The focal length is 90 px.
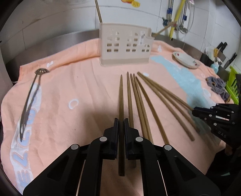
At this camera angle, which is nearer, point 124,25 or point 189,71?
point 124,25

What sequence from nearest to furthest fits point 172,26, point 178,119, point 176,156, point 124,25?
point 176,156
point 178,119
point 124,25
point 172,26

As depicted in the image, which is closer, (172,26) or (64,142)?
(64,142)

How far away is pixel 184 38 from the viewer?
0.490 m

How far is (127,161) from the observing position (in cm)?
11.1

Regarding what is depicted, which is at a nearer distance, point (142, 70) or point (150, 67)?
point (142, 70)

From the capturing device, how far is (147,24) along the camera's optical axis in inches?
13.72

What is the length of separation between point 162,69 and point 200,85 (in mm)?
189

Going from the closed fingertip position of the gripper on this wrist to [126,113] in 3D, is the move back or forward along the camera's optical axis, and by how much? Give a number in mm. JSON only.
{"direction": "forward", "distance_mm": 40}

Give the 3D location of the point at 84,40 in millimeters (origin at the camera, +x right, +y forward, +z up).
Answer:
(-141, 290, 221)

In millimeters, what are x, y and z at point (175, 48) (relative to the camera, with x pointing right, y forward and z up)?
(349, 463, 316)

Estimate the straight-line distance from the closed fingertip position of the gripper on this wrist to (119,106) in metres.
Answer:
0.050

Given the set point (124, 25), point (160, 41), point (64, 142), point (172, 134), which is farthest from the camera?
point (160, 41)

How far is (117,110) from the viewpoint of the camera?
6.80 inches

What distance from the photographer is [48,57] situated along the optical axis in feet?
0.841

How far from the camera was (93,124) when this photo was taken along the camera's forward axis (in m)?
0.148

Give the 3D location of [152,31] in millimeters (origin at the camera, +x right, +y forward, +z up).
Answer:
(167, 390, 356)

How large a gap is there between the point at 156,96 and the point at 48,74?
32.7cm

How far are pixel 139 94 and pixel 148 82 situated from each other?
58 millimetres

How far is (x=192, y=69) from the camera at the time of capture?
1.241ft

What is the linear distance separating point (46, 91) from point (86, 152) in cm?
22.3

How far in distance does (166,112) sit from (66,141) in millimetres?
197

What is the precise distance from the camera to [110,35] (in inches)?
8.80

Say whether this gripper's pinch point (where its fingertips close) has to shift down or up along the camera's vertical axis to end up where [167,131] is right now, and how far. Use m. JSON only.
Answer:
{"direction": "down", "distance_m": 0.028}

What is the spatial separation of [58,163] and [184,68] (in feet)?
1.711

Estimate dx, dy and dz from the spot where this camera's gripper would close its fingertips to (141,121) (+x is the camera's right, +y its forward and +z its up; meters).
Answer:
(0.036, 0.029, -0.008)

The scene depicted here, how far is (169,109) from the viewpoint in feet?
0.610
